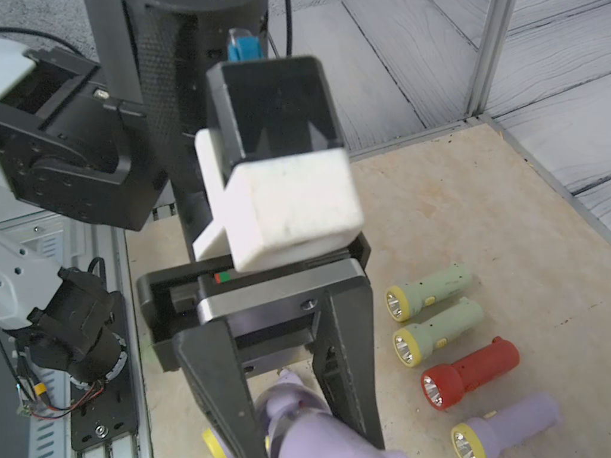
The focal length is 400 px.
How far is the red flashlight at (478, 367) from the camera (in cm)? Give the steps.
Physical size ~ 12.5 cm
Opposite edges: (424, 395), (516, 349)
Apparent size = sqrt((516 - 424)**2 + (395 - 349)**2) = 103 px
Depth = focal length * physical size / apparent size = 400 * 12.5 / 103 = 48.5 cm
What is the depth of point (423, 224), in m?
0.640
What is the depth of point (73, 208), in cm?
22.2
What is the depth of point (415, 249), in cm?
61.2
